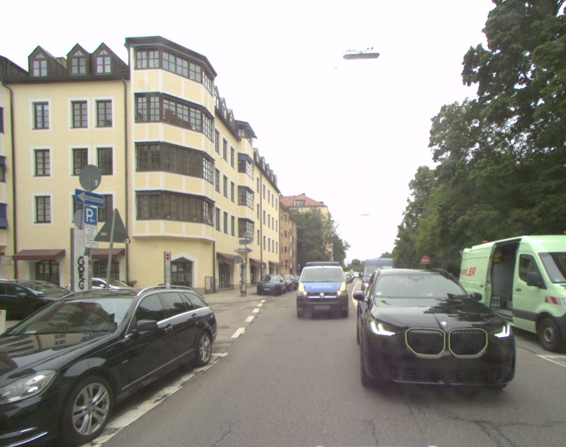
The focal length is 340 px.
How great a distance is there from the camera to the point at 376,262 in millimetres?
19413

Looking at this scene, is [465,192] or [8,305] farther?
[465,192]

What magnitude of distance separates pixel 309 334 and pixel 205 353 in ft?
13.0

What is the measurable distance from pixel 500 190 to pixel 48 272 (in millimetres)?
33632

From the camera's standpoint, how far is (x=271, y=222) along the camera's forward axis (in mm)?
49145

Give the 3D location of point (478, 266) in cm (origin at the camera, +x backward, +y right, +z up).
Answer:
(-968, 605, -130)

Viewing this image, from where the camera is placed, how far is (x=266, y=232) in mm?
45352

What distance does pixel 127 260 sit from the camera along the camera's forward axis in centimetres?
2362

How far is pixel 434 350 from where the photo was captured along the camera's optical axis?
3.59 metres

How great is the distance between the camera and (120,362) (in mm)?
3794

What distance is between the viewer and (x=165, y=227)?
2329 cm

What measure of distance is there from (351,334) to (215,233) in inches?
749

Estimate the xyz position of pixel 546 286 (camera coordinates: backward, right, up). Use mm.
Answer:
(-6245, 5456, -1259)

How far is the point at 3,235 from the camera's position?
25400 mm

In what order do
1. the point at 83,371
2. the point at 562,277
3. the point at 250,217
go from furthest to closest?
the point at 250,217, the point at 562,277, the point at 83,371

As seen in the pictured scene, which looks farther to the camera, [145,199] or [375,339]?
[145,199]

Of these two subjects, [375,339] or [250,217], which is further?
[250,217]

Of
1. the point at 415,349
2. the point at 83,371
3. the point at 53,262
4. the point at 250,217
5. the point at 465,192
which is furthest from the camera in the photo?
the point at 250,217

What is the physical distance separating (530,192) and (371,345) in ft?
75.0

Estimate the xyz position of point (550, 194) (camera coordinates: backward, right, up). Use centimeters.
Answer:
(-2282, 1933, 218)

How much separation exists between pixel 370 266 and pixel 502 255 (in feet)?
33.4

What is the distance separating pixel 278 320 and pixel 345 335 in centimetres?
386

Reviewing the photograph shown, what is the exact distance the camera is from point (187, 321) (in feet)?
18.7
